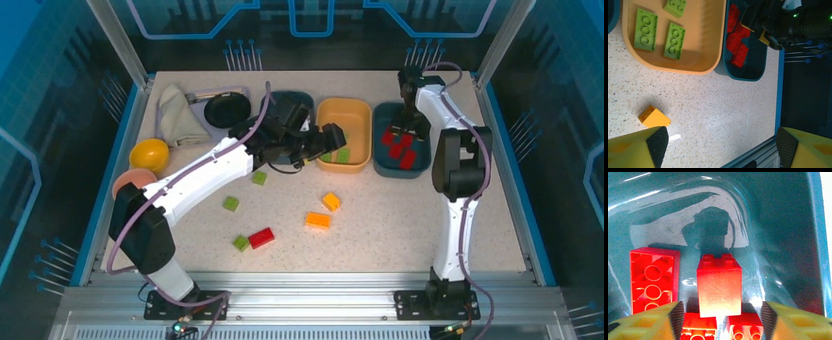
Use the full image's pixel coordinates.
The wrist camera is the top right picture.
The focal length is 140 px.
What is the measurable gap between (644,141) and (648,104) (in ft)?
0.68

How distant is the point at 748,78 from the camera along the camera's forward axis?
1.155 ft

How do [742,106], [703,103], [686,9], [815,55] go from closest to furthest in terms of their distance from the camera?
[686,9] < [703,103] < [742,106] < [815,55]

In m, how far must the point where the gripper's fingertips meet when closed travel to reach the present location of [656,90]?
0.21

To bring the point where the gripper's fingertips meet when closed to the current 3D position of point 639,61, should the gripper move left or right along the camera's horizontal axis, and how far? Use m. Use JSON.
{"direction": "left", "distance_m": 0.109}

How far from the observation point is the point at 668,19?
0.26m

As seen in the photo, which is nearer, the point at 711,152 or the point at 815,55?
the point at 711,152

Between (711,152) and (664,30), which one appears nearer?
(664,30)

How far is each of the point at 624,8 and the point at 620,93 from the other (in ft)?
0.43

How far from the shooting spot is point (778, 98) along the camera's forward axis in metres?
0.60

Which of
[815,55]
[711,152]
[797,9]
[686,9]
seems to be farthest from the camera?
[815,55]

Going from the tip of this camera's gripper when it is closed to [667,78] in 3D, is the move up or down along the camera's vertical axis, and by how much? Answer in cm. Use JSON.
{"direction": "up", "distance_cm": 4.5}

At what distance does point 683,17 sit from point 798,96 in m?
0.55

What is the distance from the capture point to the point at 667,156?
0.28 meters

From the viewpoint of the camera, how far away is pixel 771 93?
1.825 ft

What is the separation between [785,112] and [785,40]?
0.45 meters

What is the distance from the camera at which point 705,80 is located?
33.4 centimetres

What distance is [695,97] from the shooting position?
0.32 metres

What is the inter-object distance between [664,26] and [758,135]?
0.47m

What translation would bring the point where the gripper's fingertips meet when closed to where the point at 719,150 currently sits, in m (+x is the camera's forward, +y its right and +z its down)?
(0.291, -0.002, 0.154)

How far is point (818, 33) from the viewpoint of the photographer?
22.0 cm

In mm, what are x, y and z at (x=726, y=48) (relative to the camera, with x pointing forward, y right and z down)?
(362, 18, -93)

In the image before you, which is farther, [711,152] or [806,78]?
[806,78]

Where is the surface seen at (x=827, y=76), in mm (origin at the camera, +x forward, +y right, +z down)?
(508, 404, -28)

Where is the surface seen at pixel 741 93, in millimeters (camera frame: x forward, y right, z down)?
(427, 66, 31)

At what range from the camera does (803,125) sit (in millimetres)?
574

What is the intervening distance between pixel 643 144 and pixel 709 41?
0.26 m
